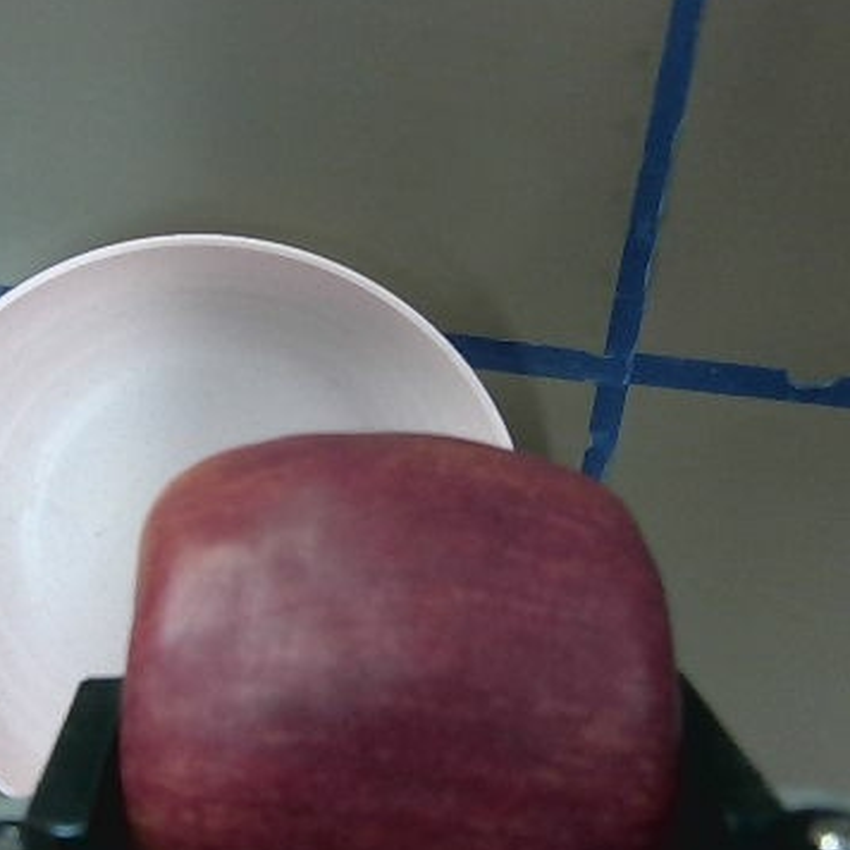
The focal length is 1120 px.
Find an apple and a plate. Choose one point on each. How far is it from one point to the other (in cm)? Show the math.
Apple: at (404, 712), depth ≈ 11.6 cm
Plate: at (154, 354), depth ≈ 34.0 cm
Gap across the image ≈ 8.0 cm
Depth gap = 34.0 − 11.6 = 22.4 cm
Straight-line distance = √(gap across the image² + depth gap²) = √(8.0² + 22.4²) = 23.8 cm
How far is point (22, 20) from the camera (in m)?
0.325
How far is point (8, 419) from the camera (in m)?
0.342
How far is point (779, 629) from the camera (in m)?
0.373
